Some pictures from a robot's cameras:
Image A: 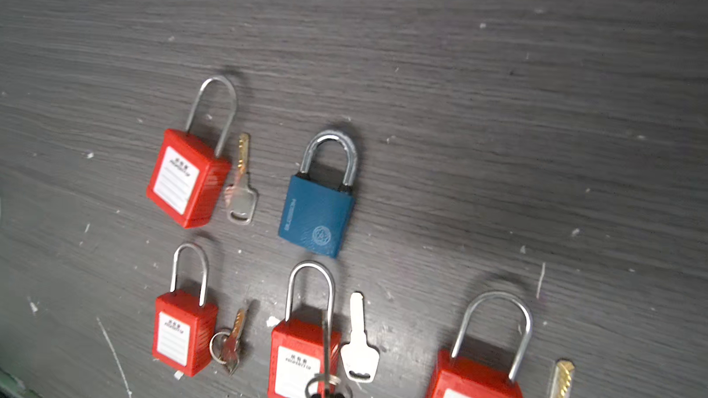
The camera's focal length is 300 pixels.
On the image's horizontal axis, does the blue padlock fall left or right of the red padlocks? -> left
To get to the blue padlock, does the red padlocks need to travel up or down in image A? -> up
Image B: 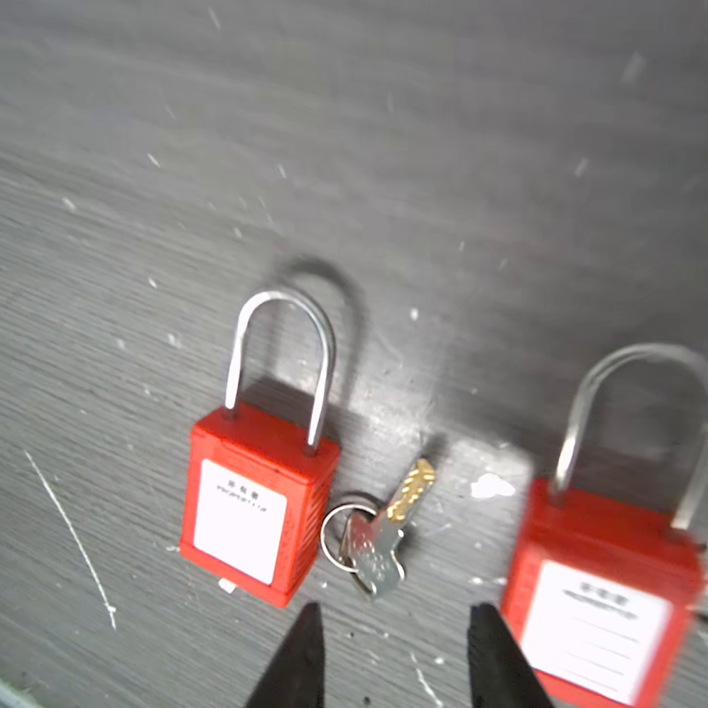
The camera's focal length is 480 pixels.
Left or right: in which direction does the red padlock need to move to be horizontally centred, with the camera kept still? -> left
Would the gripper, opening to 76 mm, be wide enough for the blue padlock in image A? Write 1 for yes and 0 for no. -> 1
